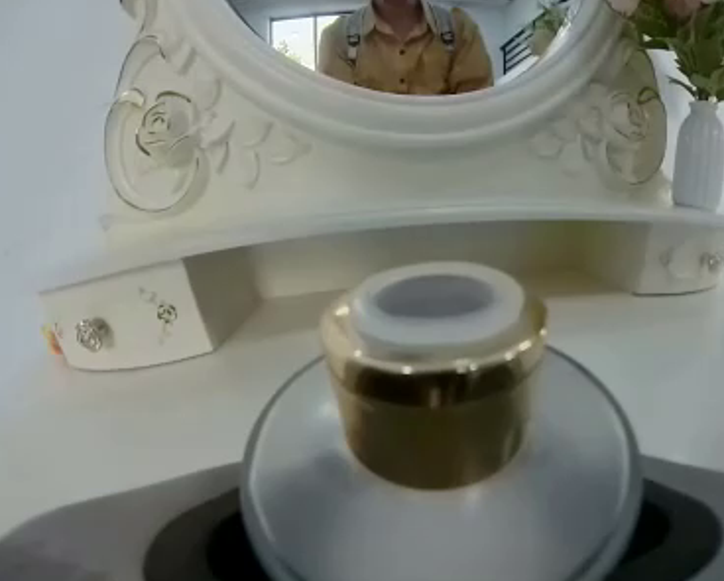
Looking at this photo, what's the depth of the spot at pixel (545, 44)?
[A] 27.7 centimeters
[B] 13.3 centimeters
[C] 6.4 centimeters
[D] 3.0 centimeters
A
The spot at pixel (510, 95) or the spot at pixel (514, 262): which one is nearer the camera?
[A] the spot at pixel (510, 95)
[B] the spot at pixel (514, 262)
A
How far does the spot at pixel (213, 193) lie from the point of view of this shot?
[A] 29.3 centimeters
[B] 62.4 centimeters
A
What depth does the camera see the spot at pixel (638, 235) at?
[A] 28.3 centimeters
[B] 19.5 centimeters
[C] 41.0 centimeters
B
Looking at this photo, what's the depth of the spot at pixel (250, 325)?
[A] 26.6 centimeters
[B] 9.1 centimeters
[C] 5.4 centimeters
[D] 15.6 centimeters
A
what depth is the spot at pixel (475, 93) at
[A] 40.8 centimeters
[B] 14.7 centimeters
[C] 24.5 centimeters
C
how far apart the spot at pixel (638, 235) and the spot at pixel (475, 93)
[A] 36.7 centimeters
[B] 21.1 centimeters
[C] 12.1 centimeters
B
